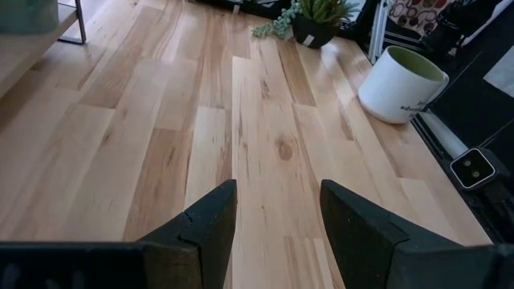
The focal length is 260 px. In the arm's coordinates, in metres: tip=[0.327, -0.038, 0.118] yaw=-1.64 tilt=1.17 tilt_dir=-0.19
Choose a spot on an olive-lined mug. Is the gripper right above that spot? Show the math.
Olive-lined mug: pixel (399, 84)
Spot straight below the gripper: below the picture
Offset right in the picture ≈ 0.217 m
Offset up in the picture ≈ 0.270 m
Picture right, in the arm's axes = (cos(yaw), sin(yaw)) = (cos(-1.64), sin(-1.64)) = (-0.069, -0.998)
Picture up, in the arm's axes = (-sin(yaw), cos(yaw)) = (0.998, -0.069)
Move = offset right · picture right + offset up · picture up = 0.217 · (-0.069, -0.998) + 0.270 · (0.998, -0.069) = (0.254, -0.235) m
New position = tip + move = (0.327, -0.038) + (0.254, -0.235) = (0.581, -0.273) m
Length of the move = √(0.254² + (-0.235)²) = 0.346 m
Lined up (within 0.02 m)? 0.346 ≥ 0.02, so no
